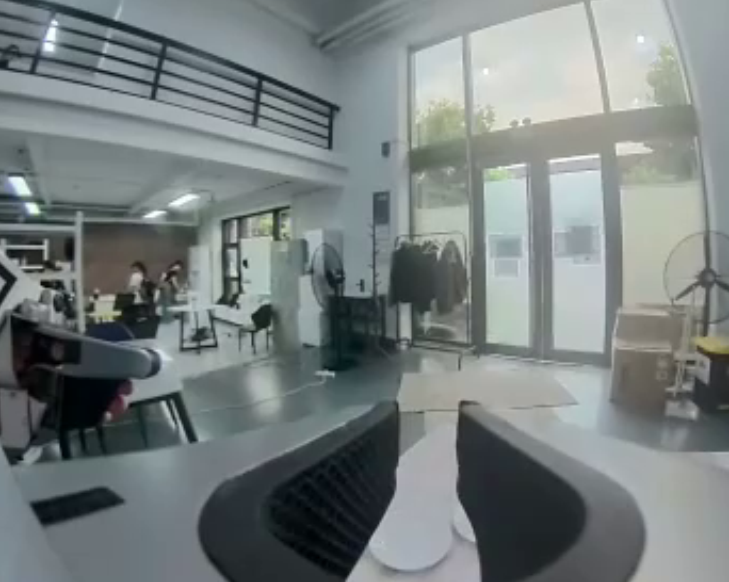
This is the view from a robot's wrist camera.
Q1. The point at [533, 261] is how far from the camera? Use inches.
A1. roughly 126.9 in

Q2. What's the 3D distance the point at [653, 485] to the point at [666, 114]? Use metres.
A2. roughly 3.581 m

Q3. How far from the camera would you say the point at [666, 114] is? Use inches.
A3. roughly 78.2 in

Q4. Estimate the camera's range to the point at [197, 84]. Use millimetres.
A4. roughly 2836 mm

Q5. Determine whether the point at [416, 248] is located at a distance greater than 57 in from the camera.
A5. yep

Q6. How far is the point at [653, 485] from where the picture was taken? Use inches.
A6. roughly 19.5 in

